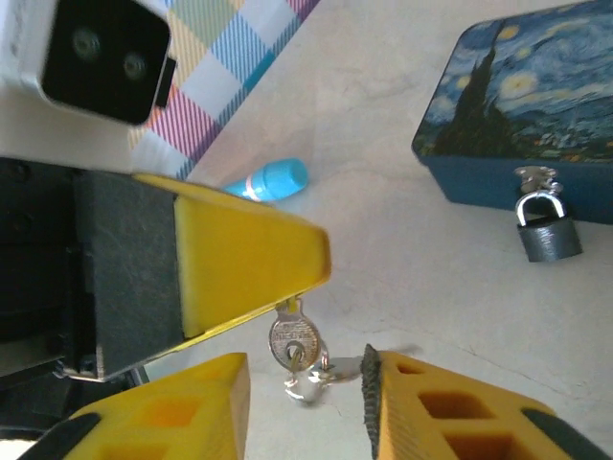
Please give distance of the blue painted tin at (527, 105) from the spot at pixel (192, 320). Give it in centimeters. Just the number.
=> 25
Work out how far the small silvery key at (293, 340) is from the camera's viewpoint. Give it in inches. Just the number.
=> 4
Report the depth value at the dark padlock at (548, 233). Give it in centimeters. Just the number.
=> 25
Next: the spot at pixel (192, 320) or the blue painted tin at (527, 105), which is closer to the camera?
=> spot at pixel (192, 320)
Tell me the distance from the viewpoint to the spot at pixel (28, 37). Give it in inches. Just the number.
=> 4
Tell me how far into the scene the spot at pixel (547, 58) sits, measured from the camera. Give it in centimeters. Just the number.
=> 25
